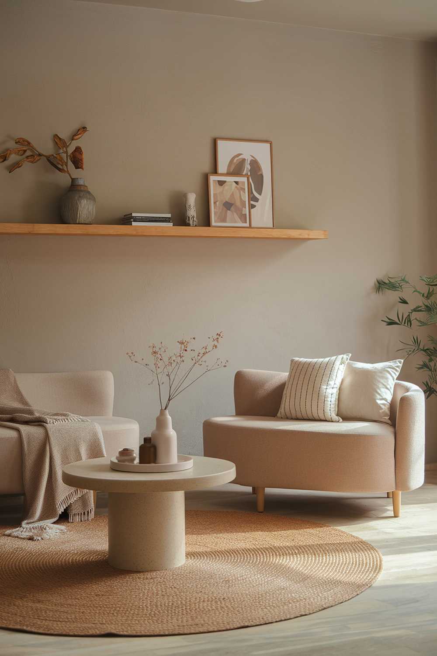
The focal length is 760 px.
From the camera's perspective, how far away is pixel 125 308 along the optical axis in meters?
4.79

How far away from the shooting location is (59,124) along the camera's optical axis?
464 cm

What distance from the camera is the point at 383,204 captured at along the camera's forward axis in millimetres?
5363

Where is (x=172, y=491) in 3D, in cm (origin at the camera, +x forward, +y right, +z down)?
(285, -17, 61)

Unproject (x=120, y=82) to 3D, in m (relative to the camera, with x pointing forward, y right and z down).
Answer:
(4.76, -0.61, -1.54)

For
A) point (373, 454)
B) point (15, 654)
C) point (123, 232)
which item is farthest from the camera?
point (123, 232)

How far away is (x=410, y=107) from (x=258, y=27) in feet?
4.05

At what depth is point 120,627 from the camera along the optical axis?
95.0 inches

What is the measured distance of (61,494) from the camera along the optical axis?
149 inches

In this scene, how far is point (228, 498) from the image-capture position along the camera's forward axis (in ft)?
14.5

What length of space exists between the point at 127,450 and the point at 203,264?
210 cm

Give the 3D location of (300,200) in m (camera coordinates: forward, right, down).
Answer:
(5.17, 0.56, -0.87)

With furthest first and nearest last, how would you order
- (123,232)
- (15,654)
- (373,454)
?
(123,232), (373,454), (15,654)

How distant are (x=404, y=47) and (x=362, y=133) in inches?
28.5

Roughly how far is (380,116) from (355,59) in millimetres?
430

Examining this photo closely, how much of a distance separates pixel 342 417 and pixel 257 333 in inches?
40.0

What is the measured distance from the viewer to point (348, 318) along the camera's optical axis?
208 inches

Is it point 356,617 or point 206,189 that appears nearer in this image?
point 356,617

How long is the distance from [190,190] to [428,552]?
8.90 ft

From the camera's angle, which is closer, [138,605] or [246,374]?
[138,605]

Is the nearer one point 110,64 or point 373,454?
point 373,454

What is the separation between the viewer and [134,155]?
15.7 ft

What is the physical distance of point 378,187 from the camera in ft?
17.6
